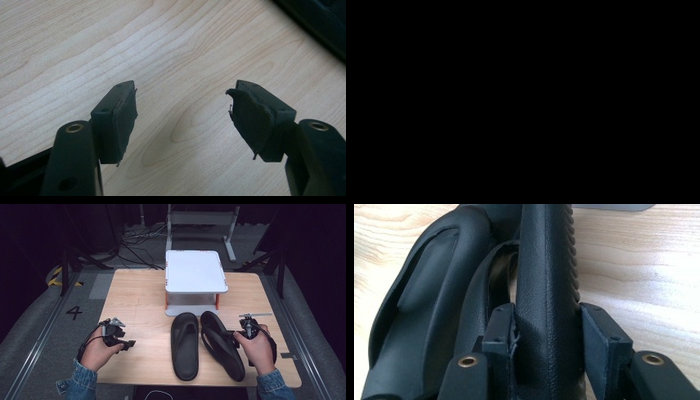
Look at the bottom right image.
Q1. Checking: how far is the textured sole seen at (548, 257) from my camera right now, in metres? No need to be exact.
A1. 0.10 metres.

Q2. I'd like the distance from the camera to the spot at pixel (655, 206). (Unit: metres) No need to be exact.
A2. 0.20 metres.

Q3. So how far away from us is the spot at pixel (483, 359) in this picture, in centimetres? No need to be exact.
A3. 7 centimetres.

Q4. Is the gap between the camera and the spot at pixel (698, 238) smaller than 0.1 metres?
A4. No.

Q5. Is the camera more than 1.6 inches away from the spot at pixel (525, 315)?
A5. Yes.

